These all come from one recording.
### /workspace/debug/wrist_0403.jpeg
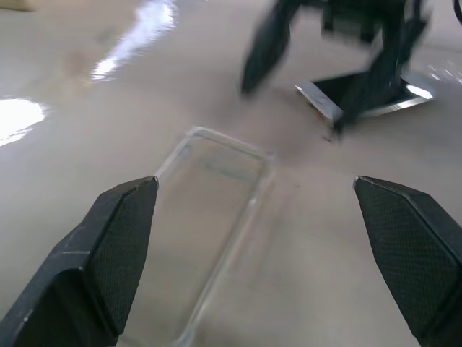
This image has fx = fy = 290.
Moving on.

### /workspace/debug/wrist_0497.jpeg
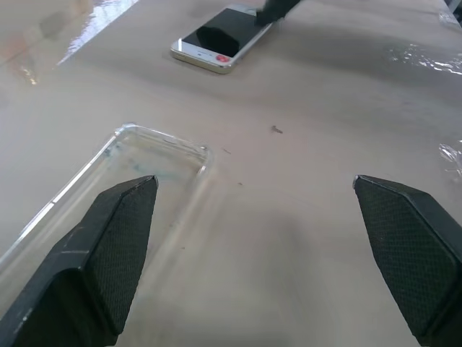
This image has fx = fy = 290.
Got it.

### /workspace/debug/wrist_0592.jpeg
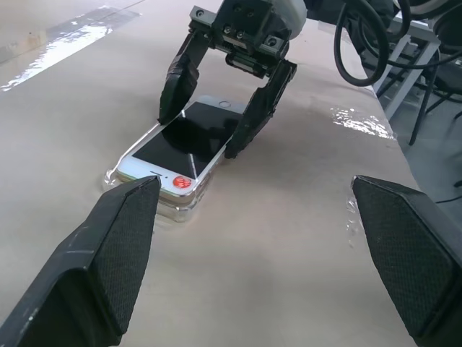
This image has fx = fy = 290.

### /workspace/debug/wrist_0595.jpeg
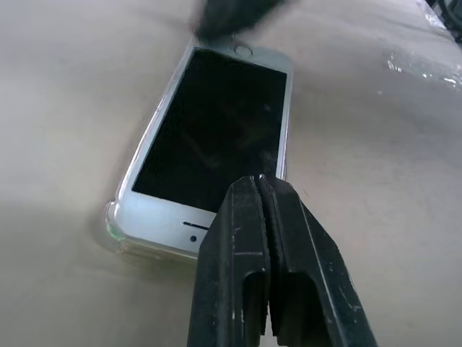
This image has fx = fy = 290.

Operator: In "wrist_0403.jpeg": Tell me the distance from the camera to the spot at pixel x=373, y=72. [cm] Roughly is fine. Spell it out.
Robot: Fifteen centimetres.
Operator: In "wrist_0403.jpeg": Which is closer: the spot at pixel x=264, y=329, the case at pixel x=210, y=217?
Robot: The spot at pixel x=264, y=329.
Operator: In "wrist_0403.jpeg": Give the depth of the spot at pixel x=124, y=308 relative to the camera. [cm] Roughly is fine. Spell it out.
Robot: Seven centimetres.
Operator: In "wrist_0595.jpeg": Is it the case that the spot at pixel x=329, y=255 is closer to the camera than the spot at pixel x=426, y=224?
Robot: Yes.
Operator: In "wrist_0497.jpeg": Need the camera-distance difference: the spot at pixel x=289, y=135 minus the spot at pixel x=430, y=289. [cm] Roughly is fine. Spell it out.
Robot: Eleven centimetres.
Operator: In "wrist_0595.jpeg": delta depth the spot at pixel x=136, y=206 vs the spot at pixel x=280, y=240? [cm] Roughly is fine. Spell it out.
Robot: Three centimetres.
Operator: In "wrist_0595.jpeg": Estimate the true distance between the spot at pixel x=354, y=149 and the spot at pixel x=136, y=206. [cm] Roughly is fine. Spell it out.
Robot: Eleven centimetres.
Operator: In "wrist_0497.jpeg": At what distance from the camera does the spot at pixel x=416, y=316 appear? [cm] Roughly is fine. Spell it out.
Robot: Seven centimetres.
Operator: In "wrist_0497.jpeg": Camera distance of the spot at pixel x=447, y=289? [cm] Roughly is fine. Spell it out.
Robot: Six centimetres.
